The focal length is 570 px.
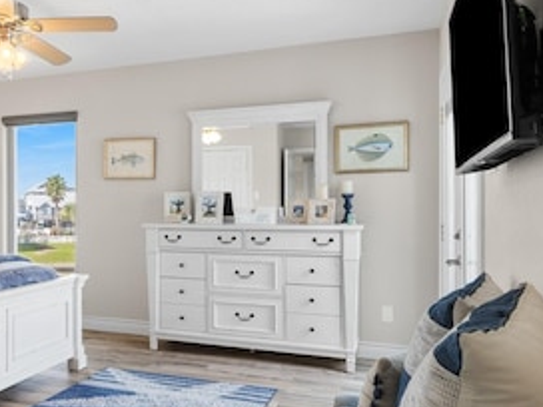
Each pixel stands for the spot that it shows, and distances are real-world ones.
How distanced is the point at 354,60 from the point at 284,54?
21.3 inches

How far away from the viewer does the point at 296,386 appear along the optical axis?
377 cm

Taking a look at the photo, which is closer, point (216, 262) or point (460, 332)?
point (460, 332)

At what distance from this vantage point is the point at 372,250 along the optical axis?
4.64 metres

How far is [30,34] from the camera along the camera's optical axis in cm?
307

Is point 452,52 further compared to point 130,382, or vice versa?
point 130,382

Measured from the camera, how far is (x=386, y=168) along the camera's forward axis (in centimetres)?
460

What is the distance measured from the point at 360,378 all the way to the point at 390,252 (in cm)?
102

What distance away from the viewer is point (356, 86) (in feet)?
15.3

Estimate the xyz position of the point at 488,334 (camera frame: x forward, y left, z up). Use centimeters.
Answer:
(107, -35, -22)

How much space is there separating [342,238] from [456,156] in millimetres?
1971

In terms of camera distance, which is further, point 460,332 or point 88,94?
point 88,94

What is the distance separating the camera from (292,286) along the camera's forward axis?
14.1 feet

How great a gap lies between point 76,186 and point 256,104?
1.85 m

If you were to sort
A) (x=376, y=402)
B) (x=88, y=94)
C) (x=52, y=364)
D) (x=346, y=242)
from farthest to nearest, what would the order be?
1. (x=88, y=94)
2. (x=346, y=242)
3. (x=52, y=364)
4. (x=376, y=402)

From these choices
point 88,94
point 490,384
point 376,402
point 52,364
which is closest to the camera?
point 490,384

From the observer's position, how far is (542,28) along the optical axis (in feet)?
5.39

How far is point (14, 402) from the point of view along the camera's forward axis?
3046 millimetres

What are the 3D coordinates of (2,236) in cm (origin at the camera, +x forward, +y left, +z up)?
(532, 271, -33)

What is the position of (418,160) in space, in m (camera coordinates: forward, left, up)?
(4.56, -1.01, 0.31)

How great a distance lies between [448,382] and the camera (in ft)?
3.45

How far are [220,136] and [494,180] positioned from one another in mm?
2801

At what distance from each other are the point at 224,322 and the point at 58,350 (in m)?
1.34
